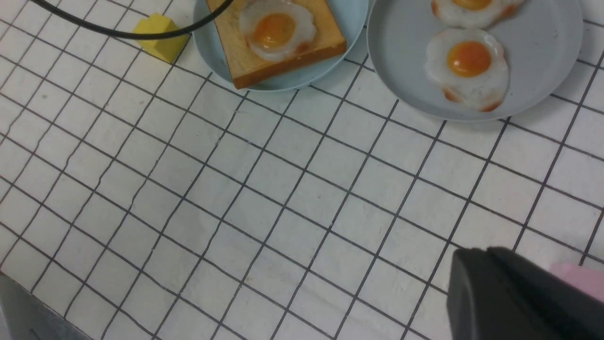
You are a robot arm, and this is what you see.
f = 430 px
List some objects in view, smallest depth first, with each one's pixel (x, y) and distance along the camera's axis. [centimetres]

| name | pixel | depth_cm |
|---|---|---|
| pink object | [591, 282] | 30.4 |
| fried egg | [470, 67] | 39.1 |
| gray plate | [541, 43] | 39.1 |
| bread slice | [247, 69] | 41.3 |
| fried egg | [276, 30] | 41.6 |
| light blue plate | [350, 15] | 43.7 |
| yellow block | [167, 50] | 46.2 |

